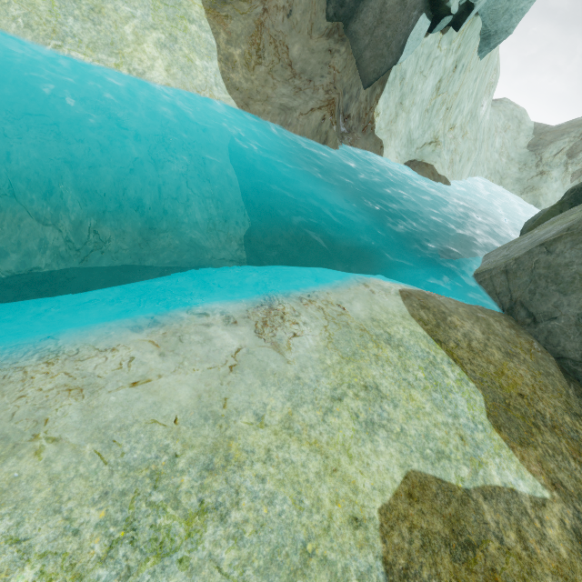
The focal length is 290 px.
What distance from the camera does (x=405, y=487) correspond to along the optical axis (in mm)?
4488

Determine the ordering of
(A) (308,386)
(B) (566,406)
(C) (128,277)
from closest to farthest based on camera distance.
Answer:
(A) (308,386) < (B) (566,406) < (C) (128,277)

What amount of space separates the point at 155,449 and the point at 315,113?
17451 mm

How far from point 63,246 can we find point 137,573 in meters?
12.6

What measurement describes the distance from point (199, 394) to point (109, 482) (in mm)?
1381

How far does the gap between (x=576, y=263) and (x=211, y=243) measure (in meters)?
13.7

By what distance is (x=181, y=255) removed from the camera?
12.9 meters

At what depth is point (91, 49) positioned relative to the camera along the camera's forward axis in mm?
11914

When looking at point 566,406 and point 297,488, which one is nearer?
point 297,488

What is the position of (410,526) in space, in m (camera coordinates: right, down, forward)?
(1.70, 3.35, 4.13)

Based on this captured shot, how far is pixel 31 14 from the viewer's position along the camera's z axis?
1097 cm

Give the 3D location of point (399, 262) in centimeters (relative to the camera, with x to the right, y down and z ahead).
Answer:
(699, -184, 1872)

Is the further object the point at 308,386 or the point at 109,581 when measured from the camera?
the point at 308,386

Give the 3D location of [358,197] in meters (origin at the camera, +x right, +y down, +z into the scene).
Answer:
(4.49, -6.18, 19.28)

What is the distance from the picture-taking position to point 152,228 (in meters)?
12.9

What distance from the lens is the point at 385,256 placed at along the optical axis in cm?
1939

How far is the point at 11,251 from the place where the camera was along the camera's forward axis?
11.1 metres

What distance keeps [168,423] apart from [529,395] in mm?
8534

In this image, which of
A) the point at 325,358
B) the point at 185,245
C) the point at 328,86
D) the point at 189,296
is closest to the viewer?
the point at 325,358

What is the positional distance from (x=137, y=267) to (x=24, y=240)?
4.08 metres

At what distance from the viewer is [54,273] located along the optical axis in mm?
11797

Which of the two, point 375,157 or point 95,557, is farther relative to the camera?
point 375,157

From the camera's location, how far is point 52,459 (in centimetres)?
316
